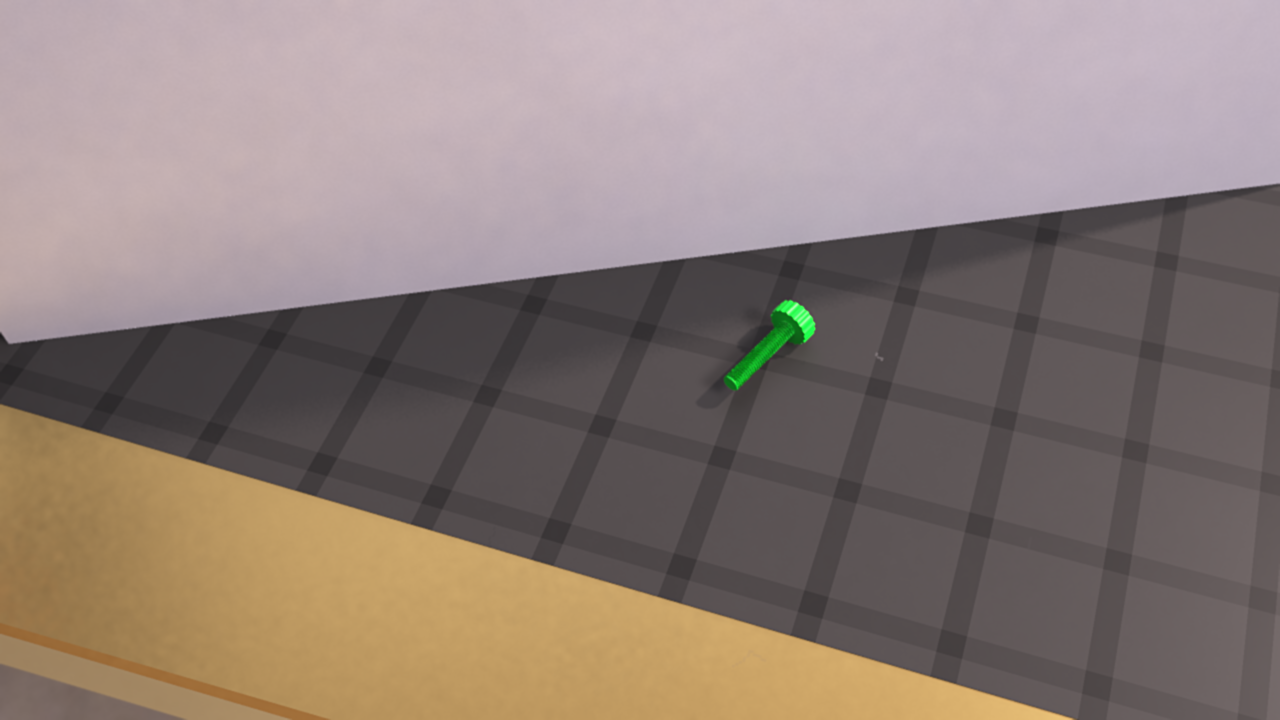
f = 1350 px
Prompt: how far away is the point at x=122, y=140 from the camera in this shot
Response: 33.4 cm.

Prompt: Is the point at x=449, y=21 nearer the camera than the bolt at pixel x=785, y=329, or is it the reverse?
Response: The point at x=449, y=21.

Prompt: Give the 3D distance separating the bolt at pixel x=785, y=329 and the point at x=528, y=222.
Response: 7.7 cm.

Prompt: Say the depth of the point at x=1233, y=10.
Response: 34.2 cm.

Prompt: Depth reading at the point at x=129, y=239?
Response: 36.1 cm.

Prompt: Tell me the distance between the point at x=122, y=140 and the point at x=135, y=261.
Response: 4.5 cm.

